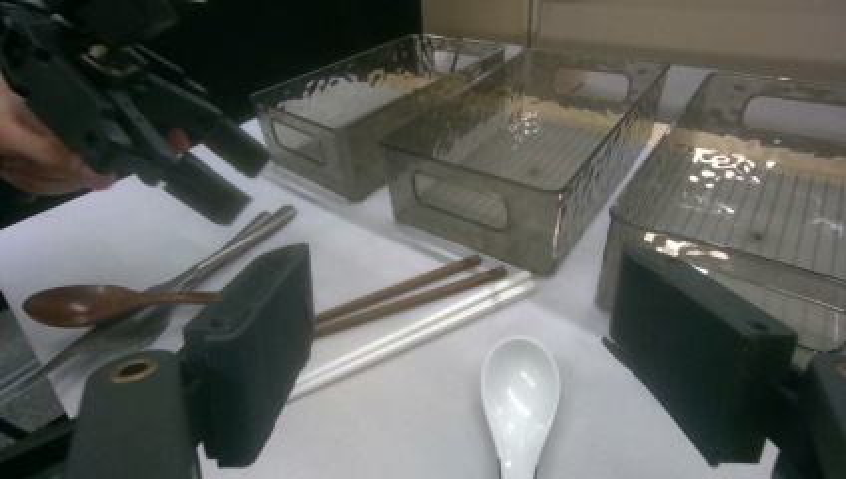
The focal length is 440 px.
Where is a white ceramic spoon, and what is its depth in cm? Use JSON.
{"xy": [519, 398], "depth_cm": 23.6}
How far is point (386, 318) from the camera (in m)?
0.304
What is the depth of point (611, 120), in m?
0.472
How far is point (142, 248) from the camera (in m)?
0.398
